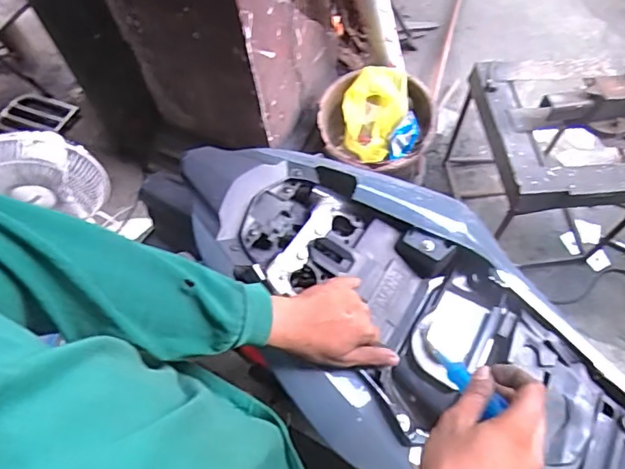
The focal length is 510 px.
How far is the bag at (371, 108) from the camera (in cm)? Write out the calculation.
Endpoints: (375, 66), (375, 163)
True size ≈ 29.5 cm
Size in pixels = 163 - 66 = 97 px
Distance = focal length × true size / size in pixels = 510 × 29.5 / 97 = 155.1 cm
